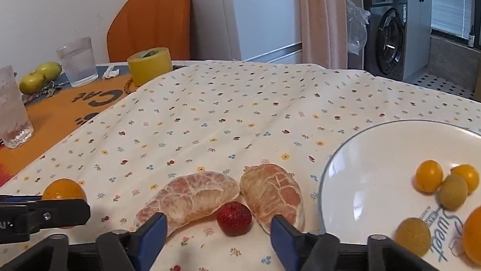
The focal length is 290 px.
Check whether the small red fruit @ 234,218 measures more than 10 millimetres from side to side. yes
what is distance of the small red fruit @ 234,218 to the camera
In millimeters, please. Don't use digits. one hundred ninety-six millimetres
Give me the range from the camera to the white plate @ 363,173. In millimeters, please. Don't use digits. two hundred two millimetres
